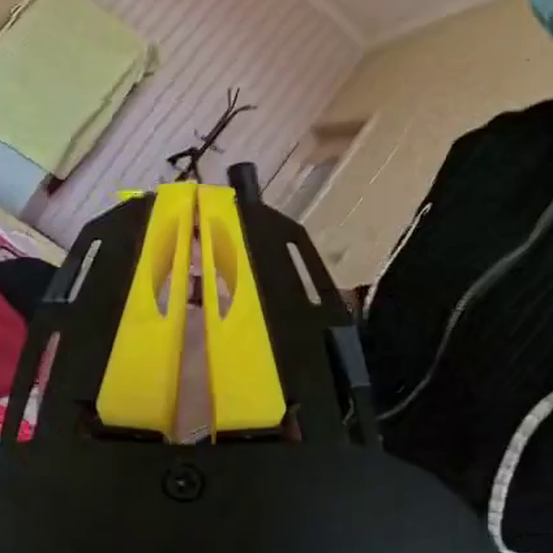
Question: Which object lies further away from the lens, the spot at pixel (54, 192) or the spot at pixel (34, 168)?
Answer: The spot at pixel (54, 192), it's more distant.

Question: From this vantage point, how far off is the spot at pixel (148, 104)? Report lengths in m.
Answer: It's 2.33 metres away.

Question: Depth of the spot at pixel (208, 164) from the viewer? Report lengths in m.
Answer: Around 2.59 metres.

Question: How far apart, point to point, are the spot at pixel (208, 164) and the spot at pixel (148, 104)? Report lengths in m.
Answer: approx 0.64 metres

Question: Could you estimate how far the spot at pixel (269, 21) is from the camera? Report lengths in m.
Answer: 2.47 metres, roughly.

